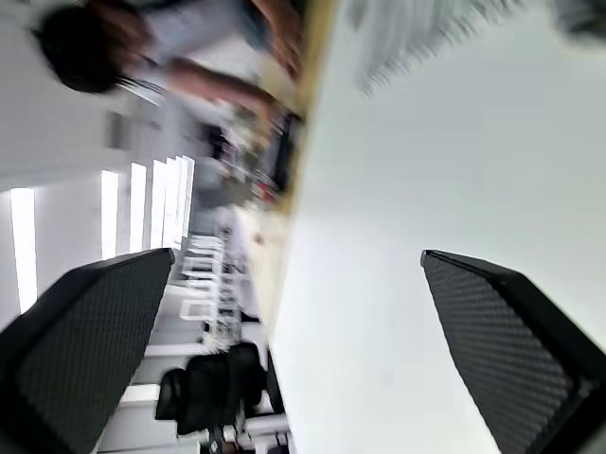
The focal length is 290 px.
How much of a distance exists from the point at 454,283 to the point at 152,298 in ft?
0.28

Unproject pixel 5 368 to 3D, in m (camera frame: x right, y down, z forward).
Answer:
(-0.045, 0.019, 0.042)

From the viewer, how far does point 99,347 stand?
63mm

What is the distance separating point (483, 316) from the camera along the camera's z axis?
0.07 meters

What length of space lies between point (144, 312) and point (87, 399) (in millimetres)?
26

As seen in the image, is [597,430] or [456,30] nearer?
[597,430]

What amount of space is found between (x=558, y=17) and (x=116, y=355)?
0.24m

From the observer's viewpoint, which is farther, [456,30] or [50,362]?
[456,30]

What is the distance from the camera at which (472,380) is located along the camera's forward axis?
7.3 cm

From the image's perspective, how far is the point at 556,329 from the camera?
5.1 centimetres

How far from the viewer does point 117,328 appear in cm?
6.9

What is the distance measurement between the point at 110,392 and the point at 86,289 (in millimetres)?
26

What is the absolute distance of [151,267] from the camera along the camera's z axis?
0.277 feet

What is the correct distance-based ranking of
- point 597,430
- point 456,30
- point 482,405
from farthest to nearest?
point 456,30
point 482,405
point 597,430

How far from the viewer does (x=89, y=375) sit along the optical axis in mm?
59

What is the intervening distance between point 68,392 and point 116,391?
0.02 metres

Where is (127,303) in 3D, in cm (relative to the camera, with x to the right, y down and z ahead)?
(-4.5, 1.5, 7.3)

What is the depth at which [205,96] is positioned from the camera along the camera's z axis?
0.91m

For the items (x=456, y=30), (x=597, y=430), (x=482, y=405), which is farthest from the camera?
(x=456, y=30)

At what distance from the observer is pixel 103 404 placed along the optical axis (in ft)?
0.21

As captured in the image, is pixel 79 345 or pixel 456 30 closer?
pixel 79 345

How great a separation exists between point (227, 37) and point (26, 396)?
1107 mm

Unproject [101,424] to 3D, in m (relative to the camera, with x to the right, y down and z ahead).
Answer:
(-0.045, 0.041, 0.064)
